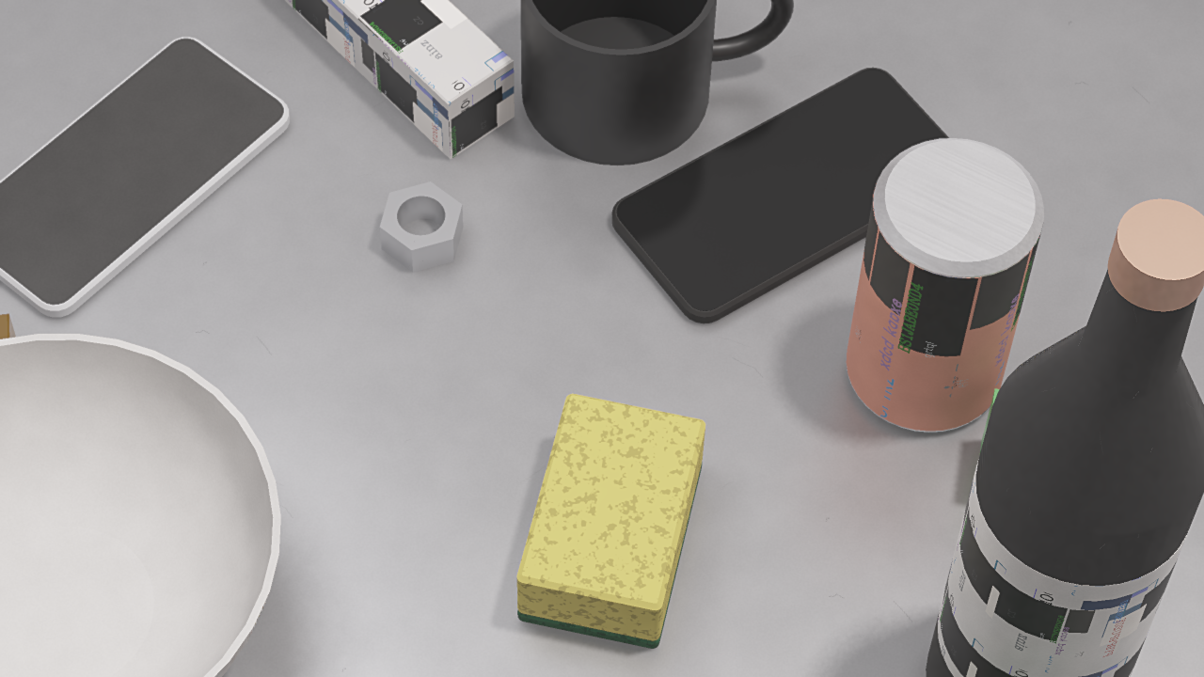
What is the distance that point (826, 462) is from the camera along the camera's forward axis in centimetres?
113.9

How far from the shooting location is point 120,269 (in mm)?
1182

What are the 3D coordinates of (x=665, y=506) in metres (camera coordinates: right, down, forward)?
(0.025, 0.066, 1.085)

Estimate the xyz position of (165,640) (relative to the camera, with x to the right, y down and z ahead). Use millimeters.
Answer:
(-171, 119, 1082)

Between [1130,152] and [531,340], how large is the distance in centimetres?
28.4

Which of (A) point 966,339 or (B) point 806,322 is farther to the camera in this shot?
(B) point 806,322

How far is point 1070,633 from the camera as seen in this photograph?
38.15 inches

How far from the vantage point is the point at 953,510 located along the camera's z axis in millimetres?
1127

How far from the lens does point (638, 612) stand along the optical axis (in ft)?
3.498

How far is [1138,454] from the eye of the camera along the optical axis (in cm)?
89.2

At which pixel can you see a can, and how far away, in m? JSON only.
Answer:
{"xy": [942, 282], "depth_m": 1.052}

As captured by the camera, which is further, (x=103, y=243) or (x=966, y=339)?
(x=103, y=243)

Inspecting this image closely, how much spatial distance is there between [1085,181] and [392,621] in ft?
1.214

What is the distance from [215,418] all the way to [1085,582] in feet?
1.156

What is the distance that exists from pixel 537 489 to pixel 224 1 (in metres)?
0.296

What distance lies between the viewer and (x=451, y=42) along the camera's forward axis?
3.949 ft

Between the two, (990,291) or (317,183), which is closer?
(990,291)

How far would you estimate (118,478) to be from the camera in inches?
43.85

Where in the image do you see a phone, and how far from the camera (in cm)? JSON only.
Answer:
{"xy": [772, 196], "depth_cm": 120.2}
